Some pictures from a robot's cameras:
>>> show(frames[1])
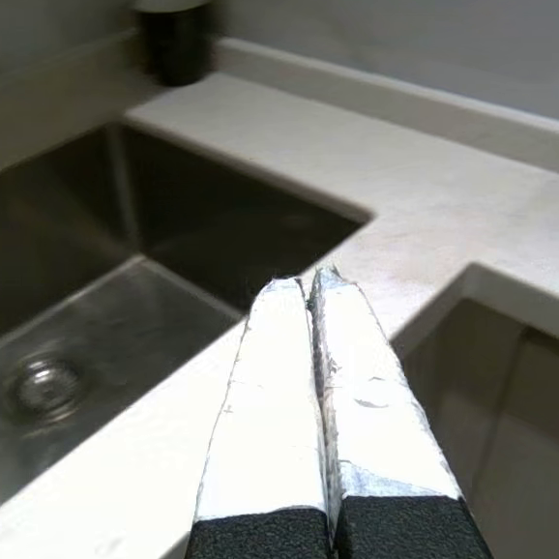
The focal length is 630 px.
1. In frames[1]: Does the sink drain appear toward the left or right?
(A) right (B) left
B
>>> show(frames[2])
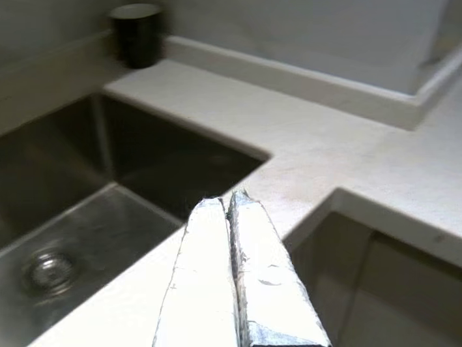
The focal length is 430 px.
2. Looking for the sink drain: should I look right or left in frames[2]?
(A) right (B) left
B
